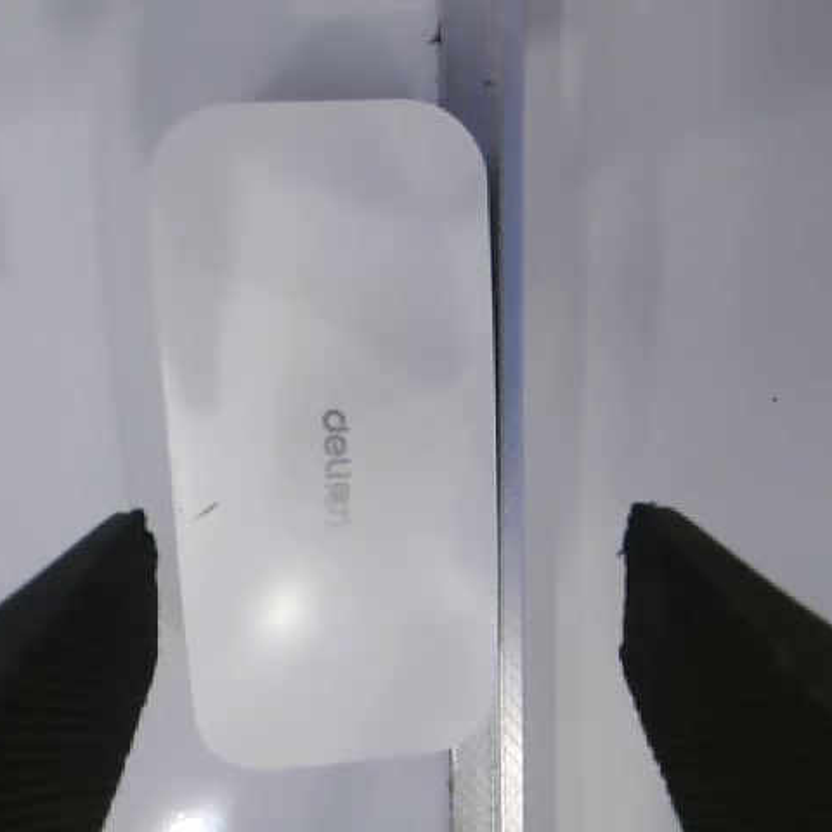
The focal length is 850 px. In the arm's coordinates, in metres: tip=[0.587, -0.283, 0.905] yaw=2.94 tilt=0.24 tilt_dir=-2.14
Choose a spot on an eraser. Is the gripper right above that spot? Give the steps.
Eraser: at (325, 434)
Going straight down, the gripper lands at: (367, 480)
Gap right in the picture ≈ -0.007 m
Gap up in the picture ≈ 0.010 m
Picture right, in the arm's axes = (cos(yaw), sin(yaw)) = (cos(2.94), sin(2.94)) = (-0.980, 0.200)
Picture up, in the arm's axes = (-sin(yaw), cos(yaw)) = (-0.200, -0.980)
Move = gap right × picture right + gap up × picture up = -0.007 × (-0.980, 0.200) + 0.010 × (-0.200, -0.980) = (0.005, -0.011) m
Target = tip + move = (0.587, -0.283) + (0.005, -0.011) = (0.592, -0.294) m
Distance to move = √(0.005² + (-0.011)²) = 0.012 m
Lined up (within 0.02 m)? 0.012 < 0.02, so yes
